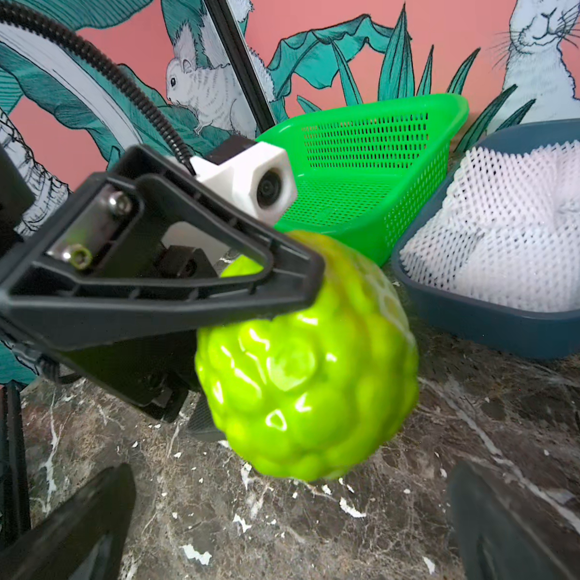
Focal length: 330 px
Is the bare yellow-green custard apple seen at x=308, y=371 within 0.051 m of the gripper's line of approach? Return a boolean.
True
